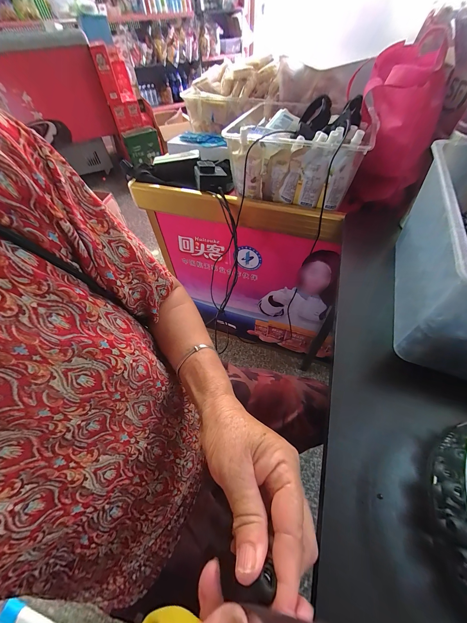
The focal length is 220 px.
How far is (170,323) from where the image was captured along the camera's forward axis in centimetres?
28.4

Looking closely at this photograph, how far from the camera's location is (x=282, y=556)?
13.2 centimetres

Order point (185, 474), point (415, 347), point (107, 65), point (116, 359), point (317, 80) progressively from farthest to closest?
point (107, 65), point (317, 80), point (185, 474), point (415, 347), point (116, 359)

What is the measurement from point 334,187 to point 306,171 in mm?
68

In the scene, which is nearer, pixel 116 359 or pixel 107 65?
pixel 116 359

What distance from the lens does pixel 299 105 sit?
1.877 ft

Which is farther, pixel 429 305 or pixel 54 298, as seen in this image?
pixel 429 305

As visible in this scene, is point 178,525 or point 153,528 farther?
point 178,525

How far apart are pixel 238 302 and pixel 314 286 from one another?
0.304 m

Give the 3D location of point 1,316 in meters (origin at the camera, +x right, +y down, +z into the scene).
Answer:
(-0.144, 0.003, 0.140)

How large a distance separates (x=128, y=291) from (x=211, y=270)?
22.00 inches

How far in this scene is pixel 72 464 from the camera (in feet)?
0.622

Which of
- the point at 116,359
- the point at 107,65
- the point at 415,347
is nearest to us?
the point at 116,359

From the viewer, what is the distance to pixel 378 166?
508 mm

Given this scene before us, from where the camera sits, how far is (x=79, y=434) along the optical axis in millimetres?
192

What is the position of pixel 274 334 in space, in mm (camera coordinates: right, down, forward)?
(176, 100, 969)

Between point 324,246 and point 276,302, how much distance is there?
0.279 metres

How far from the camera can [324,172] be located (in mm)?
457

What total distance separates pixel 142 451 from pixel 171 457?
48 millimetres

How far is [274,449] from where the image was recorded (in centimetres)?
16.8

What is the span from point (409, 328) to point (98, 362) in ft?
1.053

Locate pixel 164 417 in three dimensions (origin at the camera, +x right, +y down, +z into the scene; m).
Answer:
(-0.083, 0.128, 0.272)

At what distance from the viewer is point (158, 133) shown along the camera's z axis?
1904mm
